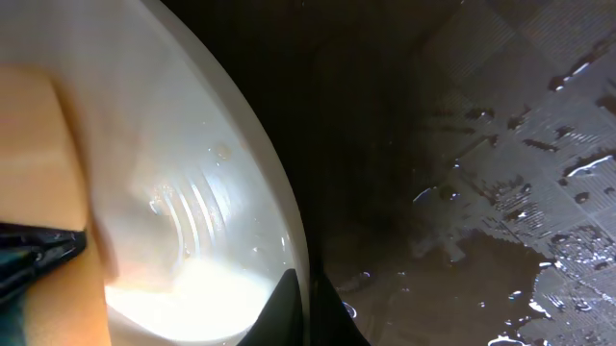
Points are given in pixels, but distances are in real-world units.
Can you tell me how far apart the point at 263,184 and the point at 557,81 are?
65 millimetres

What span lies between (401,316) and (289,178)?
0.053 meters

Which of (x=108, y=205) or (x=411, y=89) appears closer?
(x=411, y=89)

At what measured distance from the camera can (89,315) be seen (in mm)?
119

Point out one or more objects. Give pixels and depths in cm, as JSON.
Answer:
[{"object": "tray", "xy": [500, 153], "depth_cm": 6.3}]

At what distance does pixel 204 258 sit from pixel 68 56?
7.2cm

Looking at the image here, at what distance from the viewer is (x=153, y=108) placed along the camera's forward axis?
8.6 centimetres

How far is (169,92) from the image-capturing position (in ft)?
0.268

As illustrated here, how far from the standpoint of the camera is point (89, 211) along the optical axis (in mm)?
115

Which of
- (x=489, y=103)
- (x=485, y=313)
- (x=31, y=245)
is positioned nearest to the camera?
(x=489, y=103)

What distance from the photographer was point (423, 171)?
7.1cm

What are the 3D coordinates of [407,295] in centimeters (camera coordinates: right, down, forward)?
(2.9, 3.5, 8.7)

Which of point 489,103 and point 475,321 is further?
point 475,321

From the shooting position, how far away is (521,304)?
7.6 cm

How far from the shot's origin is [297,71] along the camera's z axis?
71mm

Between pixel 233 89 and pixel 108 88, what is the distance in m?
0.040

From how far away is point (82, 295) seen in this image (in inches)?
4.57

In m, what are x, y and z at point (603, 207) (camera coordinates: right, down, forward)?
(0.058, 0.007, 0.061)
